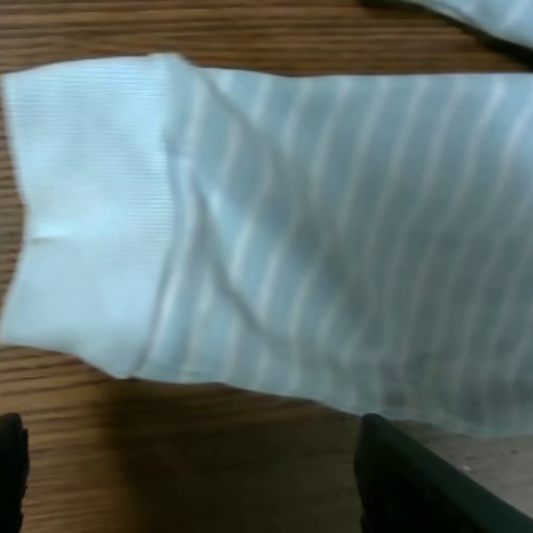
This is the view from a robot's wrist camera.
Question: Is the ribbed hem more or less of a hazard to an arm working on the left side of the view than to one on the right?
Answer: more

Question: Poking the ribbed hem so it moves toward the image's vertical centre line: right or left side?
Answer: left

